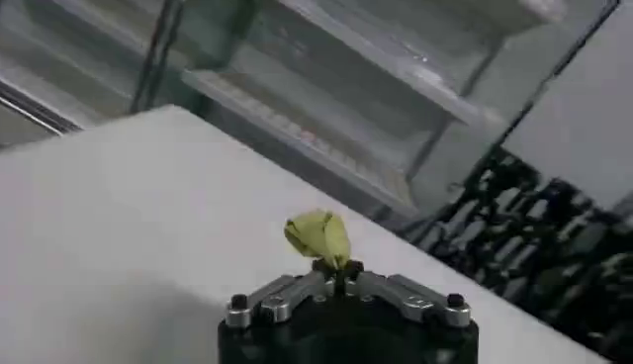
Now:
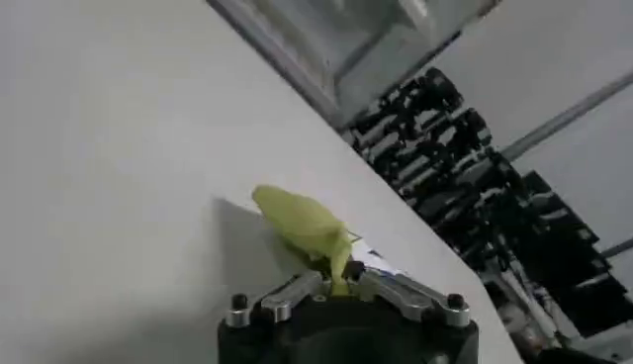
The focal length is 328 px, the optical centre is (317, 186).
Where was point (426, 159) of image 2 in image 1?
[521, 238]
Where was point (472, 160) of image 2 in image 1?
[578, 226]
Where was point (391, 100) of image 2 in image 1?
[468, 185]
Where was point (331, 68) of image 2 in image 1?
[402, 169]
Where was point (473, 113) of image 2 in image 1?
[560, 182]
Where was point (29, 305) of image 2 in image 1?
out of view
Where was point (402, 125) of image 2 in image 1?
[483, 210]
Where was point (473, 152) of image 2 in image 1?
[576, 218]
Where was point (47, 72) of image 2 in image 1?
[226, 290]
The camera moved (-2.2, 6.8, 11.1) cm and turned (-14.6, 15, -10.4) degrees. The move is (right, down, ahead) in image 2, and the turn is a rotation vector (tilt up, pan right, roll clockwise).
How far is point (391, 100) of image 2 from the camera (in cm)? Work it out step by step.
In image 1: (468, 185)
Lens distortion: small
With the camera's turn undone = (468, 185) rotated by (14.6, -15, 10.4) degrees = (381, 122)
Shift in y = 122 − 100 = 22 px
Pixels from centre = 122 − 186 = -64 px
Depth = (focal length × move down − pixels from centre × move ahead) ÷ shift = (328 × 6.8 − (-64) × 11.1) ÷ 22 = (2230.4 − (-710.4)) ÷ 22 = 2940.8 ÷ 22 = 133.7 cm
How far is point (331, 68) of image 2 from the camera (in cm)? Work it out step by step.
In image 1: (402, 169)
Lens distortion: small
With the camera's turn undone = (402, 169) rotated by (14.6, -15, 10.4) degrees = (325, 93)
Shift in y = 93 − 68 = 25 px
Pixels from centre = 93 − 186 = -93 px
Depth = (focal length × move down − pixels from centre × move ahead) ÷ shift = (328 × 6.8 − (-93) × 11.1) ÷ 25 = (2230.4 − (-1032.3)) ÷ 25 = 3262.7 ÷ 25 = 130.5 cm
